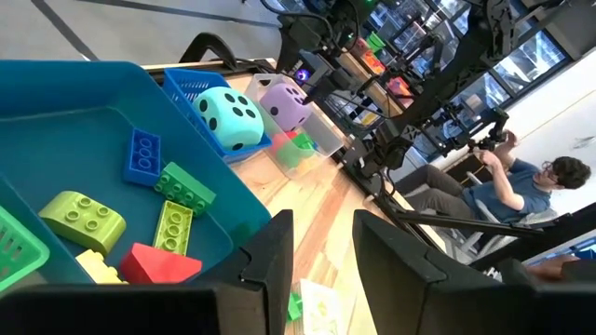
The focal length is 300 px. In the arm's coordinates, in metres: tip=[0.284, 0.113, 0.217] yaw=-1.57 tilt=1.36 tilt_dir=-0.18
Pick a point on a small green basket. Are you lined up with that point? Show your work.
Small green basket: at (23, 250)
Spot straight below the gripper: below the image
Offset right in the image ≈ -0.100 m
Offset up in the image ≈ 0.048 m
Image right, in the arm's axes = (cos(yaw), sin(yaw)) = (cos(-1.57), sin(-1.57)) = (0.001, -1.000)
Image up, in the arm's axes = (-sin(yaw), cos(yaw)) = (1.000, 0.001)
Move = offset right × image right + offset up × image up = -0.100 × (0.001, -1.000) + 0.048 × (1.000, 0.001) = (0.048, 0.100) m
New position = tip + move = (0.284, 0.113) + (0.048, 0.100) = (0.332, 0.213) m
Distance to move = √(0.048² + 0.100²) = 0.111 m
Lined up (within 0.02 m)? 0.111 ≥ 0.02, so no
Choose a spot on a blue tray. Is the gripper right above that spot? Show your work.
Blue tray: at (77, 102)
Spot straight below the gripper: below the image
Offset right in the image ≈ -0.166 m
Offset up in the image ≈ 0.230 m
Image right, in the arm's axes = (cos(yaw), sin(yaw)) = (cos(-1.57), sin(-1.57)) = (0.001, -1.000)
Image up, in the arm's axes = (-sin(yaw), cos(yaw)) = (1.000, 0.001)
Move = offset right × image right + offset up × image up = -0.166 × (0.001, -1.000) + 0.230 × (1.000, 0.001) = (0.230, 0.166) m
New position = tip + move = (0.284, 0.113) + (0.230, 0.166) = (0.514, 0.279) m
Distance to move = √(0.230² + 0.166²) = 0.284 m
Lined up (within 0.02 m)? 0.284 ≥ 0.02, so no
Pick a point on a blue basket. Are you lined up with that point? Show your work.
Blue basket: at (199, 82)
Spot straight below the gripper: below the image
Offset right in the image ≈ -0.078 m
Offset up in the image ≈ 0.377 m
Image right, in the arm's axes = (cos(yaw), sin(yaw)) = (cos(-1.57), sin(-1.57)) = (0.001, -1.000)
Image up, in the arm's axes = (-sin(yaw), cos(yaw)) = (1.000, 0.001)
Move = offset right × image right + offset up × image up = -0.078 × (0.001, -1.000) + 0.377 × (1.000, 0.001) = (0.377, 0.078) m
New position = tip + move = (0.284, 0.113) + (0.377, 0.078) = (0.661, 0.191) m
Distance to move = √(0.377² + 0.078²) = 0.385 m
Lined up (within 0.02 m)? 0.385 ≥ 0.02, so no
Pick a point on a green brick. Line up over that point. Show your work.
Green brick: at (182, 190)
Spot straight below the gripper: below the image
Offset right in the image ≈ -0.025 m
Offset up in the image ≈ 0.181 m
Image right, in the arm's axes = (cos(yaw), sin(yaw)) = (cos(-1.57), sin(-1.57)) = (0.001, -1.000)
Image up, in the arm's axes = (-sin(yaw), cos(yaw)) = (1.000, 0.001)
Move = offset right × image right + offset up × image up = -0.025 × (0.001, -1.000) + 0.181 × (1.000, 0.001) = (0.181, 0.025) m
New position = tip + move = (0.284, 0.113) + (0.181, 0.025) = (0.465, 0.138) m
Distance to move = √(0.181² + 0.025²) = 0.183 m
Lined up before the move (within 0.02 m)? 0.183 ≥ 0.02, so no
